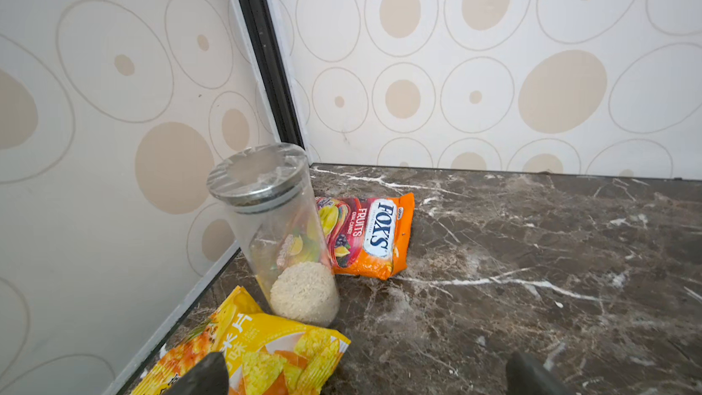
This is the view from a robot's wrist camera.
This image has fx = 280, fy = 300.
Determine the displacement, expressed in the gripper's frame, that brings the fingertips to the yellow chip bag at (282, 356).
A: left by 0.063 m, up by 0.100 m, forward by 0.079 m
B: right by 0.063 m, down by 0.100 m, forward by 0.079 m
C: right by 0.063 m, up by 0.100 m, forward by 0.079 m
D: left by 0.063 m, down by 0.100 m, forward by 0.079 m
D
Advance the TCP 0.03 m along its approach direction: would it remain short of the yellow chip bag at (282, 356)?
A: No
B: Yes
B
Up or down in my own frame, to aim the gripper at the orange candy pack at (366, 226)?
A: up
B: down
B
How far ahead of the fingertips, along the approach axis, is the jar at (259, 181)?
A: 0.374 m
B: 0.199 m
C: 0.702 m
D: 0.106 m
D
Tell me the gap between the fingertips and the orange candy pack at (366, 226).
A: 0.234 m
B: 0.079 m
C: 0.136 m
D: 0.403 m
A
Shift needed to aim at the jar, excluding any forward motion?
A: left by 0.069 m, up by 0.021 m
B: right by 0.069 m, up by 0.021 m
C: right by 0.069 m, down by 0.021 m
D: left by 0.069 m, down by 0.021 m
A
